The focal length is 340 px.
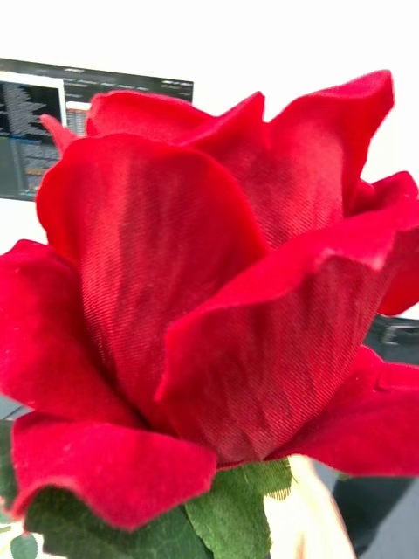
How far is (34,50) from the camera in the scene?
4.570 feet

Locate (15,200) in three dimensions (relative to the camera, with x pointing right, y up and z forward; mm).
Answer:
(-964, 408, 1731)

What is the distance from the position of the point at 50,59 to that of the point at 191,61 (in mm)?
592

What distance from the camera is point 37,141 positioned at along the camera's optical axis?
157.1cm

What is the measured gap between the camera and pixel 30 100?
4.868ft

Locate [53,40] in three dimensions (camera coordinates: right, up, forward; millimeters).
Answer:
(-613, 973, 1374)

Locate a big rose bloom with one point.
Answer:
(210, 280)

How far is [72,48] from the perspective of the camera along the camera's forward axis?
4.532ft

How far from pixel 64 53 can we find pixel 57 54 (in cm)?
3.0

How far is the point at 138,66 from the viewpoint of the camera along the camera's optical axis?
1391 mm

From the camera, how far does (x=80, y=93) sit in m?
1.467

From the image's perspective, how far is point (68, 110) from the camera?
1.497 m

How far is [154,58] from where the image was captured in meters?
1.369
